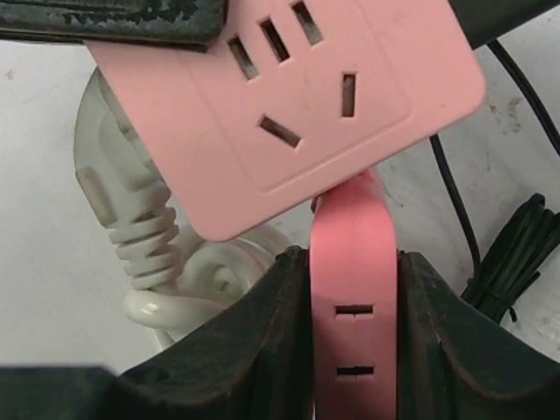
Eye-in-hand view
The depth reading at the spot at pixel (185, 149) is 11.1 cm.
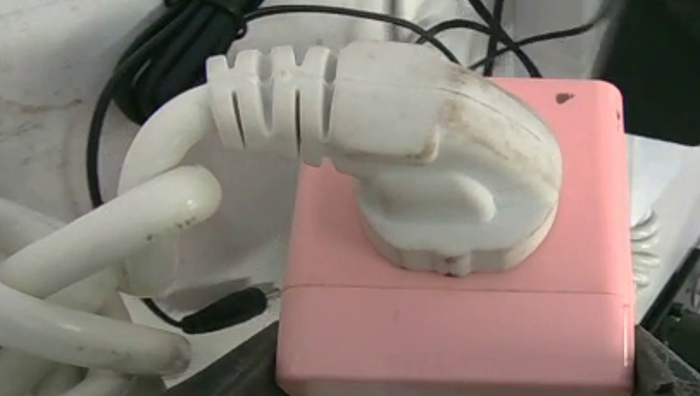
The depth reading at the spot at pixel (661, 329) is 52.9 cm.
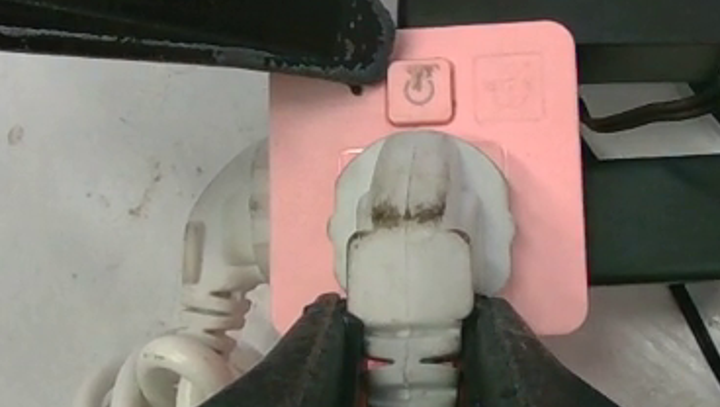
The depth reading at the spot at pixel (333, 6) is 15.0 cm.
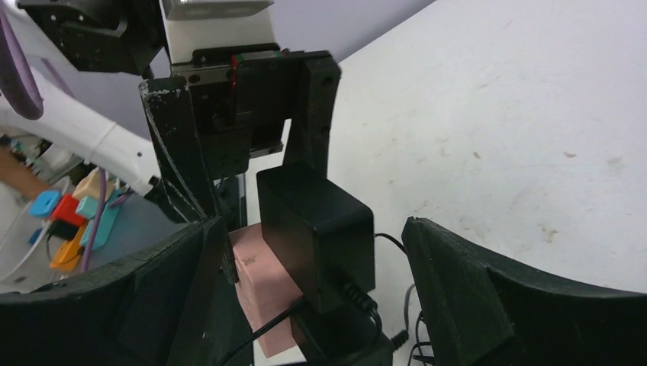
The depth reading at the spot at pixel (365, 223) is 14.2 cm.
